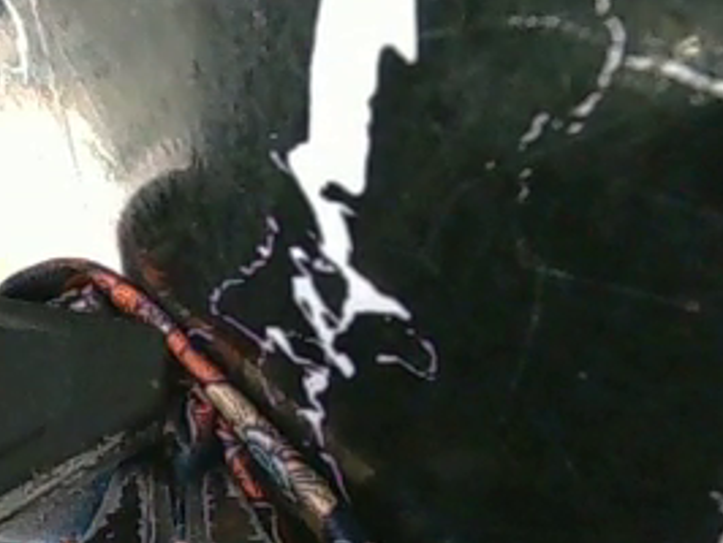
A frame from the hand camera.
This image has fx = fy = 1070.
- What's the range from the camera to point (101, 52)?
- 9.7 centimetres
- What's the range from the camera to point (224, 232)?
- 10.0 centimetres
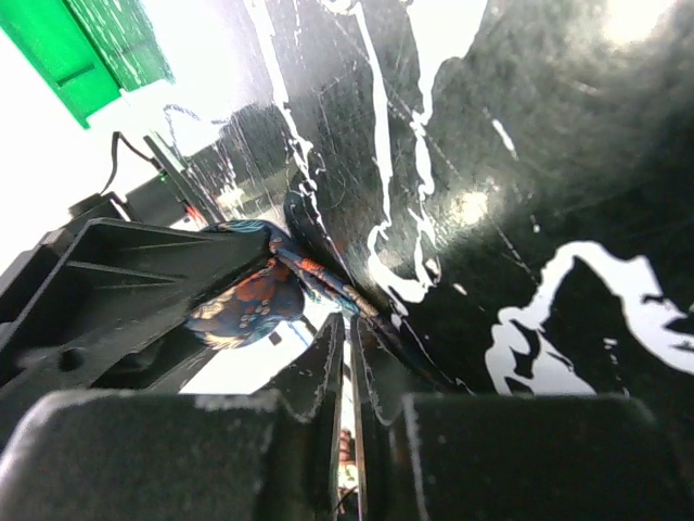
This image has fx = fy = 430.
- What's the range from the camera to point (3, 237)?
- 81.2 centimetres
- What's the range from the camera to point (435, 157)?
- 6.0 centimetres
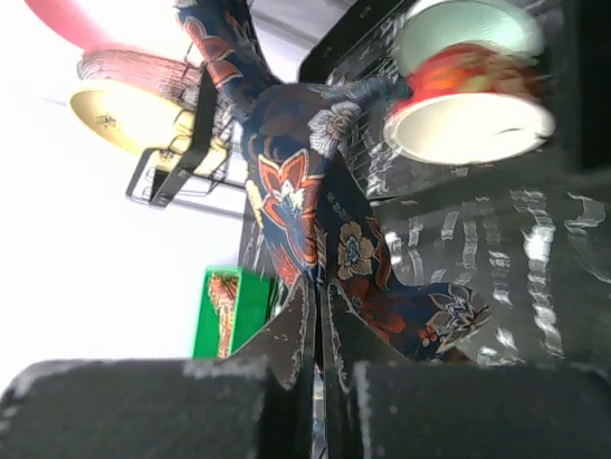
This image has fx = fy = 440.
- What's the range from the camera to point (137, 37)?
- 38.5 centimetres
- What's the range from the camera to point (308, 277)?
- 13.5 centimetres
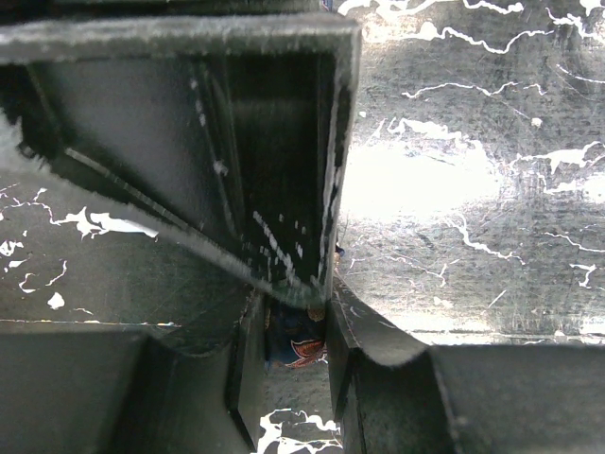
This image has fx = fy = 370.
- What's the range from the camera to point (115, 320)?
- 15.7 centimetres
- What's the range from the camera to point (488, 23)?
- 15.1 centimetres
